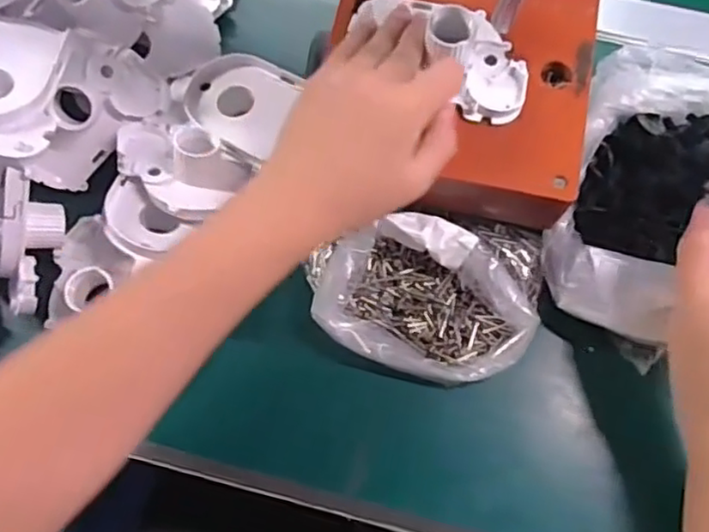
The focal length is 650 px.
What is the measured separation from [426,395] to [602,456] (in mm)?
107

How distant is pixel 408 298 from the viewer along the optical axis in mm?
392

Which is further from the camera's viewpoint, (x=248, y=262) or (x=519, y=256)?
(x=519, y=256)

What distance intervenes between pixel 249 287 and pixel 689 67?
31.5cm

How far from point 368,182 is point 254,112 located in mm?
132

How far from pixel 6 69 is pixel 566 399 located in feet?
1.241

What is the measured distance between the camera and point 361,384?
37.7cm

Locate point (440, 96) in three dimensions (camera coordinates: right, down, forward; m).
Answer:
(0.042, -0.083, 0.318)

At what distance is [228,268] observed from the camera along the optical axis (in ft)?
1.013

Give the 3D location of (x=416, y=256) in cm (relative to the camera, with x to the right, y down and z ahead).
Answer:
(3.8, -0.6, 40.0)

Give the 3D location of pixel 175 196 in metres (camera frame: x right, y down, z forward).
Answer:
(-0.104, -0.040, 0.377)

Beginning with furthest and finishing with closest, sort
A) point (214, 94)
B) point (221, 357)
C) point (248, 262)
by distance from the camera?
point (214, 94) → point (221, 357) → point (248, 262)

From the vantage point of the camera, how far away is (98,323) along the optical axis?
29.3 centimetres

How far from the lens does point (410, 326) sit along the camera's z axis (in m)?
0.386

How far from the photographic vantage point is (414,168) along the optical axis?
0.323 meters

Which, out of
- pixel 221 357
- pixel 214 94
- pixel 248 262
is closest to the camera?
pixel 248 262

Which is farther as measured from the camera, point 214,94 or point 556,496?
point 214,94

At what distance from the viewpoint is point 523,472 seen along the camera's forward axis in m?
0.377

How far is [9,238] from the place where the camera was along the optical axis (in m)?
0.355

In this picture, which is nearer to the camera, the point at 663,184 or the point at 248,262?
the point at 248,262

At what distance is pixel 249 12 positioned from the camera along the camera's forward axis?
474mm

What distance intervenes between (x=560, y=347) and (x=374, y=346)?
113mm

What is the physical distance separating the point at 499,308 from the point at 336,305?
95 mm
